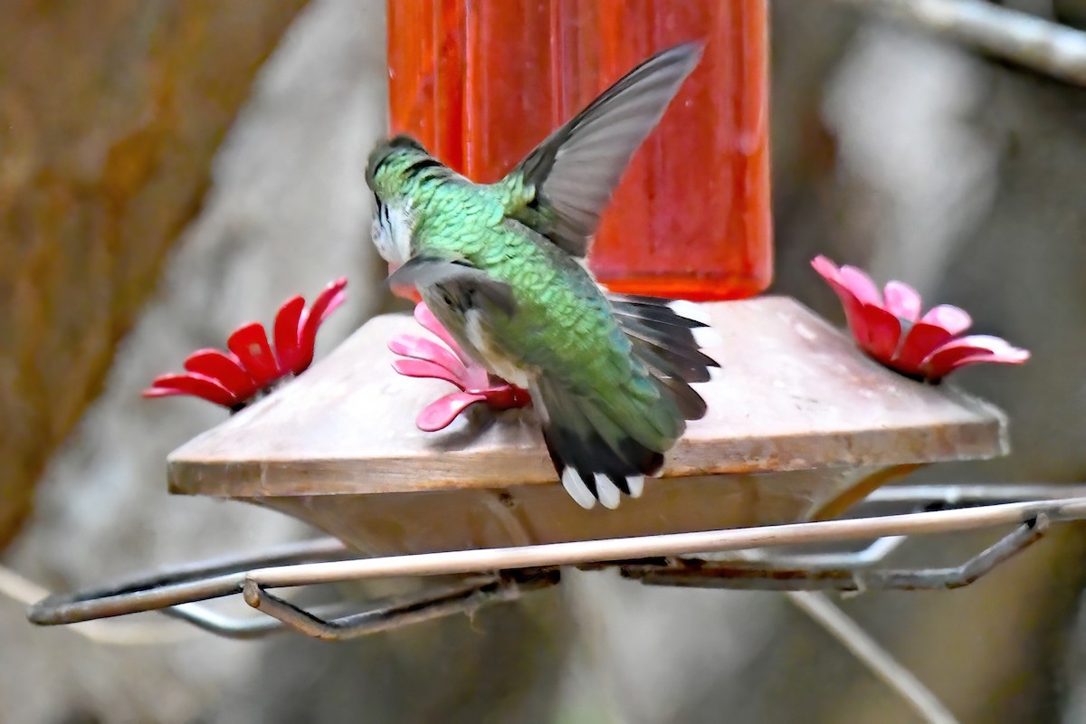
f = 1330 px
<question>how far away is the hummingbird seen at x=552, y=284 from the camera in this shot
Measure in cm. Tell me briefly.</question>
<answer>Maybe 22.6 cm.</answer>
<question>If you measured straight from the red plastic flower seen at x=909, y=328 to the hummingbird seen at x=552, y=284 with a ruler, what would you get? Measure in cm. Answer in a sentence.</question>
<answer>That's roughly 6.9 cm.</answer>
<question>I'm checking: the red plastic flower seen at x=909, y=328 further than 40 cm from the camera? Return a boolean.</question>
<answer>False</answer>
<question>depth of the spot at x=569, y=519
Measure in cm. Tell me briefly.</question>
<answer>Depth: 22.1 cm.</answer>
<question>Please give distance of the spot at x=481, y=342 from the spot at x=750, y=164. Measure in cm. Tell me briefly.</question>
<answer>About 9.1 cm apart.</answer>
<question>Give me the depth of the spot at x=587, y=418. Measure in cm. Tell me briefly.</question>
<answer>21.3 cm, roughly.</answer>
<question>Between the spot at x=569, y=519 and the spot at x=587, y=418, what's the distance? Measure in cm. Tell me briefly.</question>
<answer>Approximately 1.9 cm.</answer>
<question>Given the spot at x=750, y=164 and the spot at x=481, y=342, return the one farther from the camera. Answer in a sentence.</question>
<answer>The spot at x=750, y=164 is more distant.</answer>
